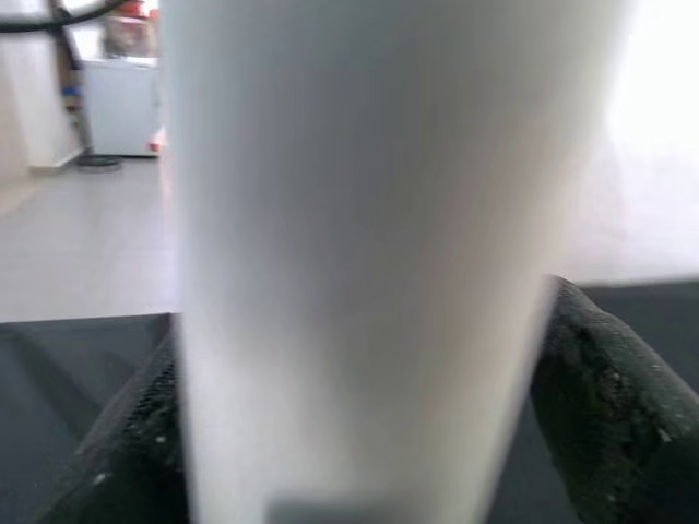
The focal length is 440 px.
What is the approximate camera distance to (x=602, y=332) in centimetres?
6.6

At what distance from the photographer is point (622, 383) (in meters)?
0.06

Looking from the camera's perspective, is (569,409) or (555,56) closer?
(555,56)

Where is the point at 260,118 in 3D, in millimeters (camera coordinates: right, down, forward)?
(-9, -15, 47)

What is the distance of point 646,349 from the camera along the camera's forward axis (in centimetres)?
6.4

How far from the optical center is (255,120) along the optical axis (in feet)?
0.16

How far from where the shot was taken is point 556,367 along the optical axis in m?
0.07

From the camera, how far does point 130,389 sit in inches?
2.51

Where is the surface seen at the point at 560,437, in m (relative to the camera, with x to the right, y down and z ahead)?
(0.032, 0.027, 0.067)

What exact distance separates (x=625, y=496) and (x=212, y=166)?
68 millimetres

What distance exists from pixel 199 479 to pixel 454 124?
0.06 m

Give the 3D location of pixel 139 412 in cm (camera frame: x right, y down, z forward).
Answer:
(-2.9, 2.1, 6.1)

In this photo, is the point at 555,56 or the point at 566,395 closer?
the point at 555,56

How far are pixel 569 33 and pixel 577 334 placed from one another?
0.141 feet

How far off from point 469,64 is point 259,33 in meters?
0.02

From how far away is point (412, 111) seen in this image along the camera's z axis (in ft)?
0.14

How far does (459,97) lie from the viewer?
44 millimetres

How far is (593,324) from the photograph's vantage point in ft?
0.22

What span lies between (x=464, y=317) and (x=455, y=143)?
0.02 meters

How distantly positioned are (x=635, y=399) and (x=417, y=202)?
4.2cm
